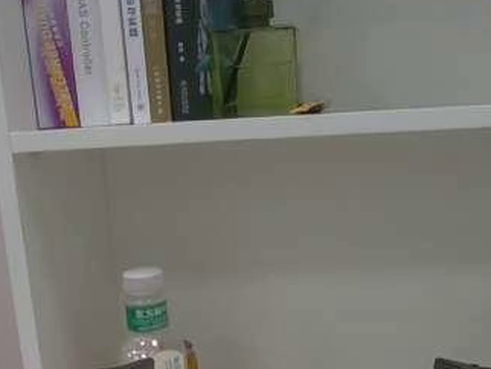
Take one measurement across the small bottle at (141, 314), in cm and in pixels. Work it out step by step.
Real size ≈ 3.9 cm
Edges: (125, 314), (166, 314)
Size in pixels = 166 − 125 = 41 px
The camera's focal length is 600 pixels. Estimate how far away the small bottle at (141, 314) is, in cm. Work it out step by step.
Distance = focal length × real size ÷ size in pixels = 600 × 3.9 ÷ 41 = 57.1 cm
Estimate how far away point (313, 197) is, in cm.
76.3
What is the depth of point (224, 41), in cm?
61.7
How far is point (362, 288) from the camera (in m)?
0.78
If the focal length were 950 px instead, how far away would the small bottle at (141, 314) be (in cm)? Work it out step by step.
Distance = focal length × real size ÷ size in pixels = 950 × 3.9 ÷ 41 = 90.4 cm
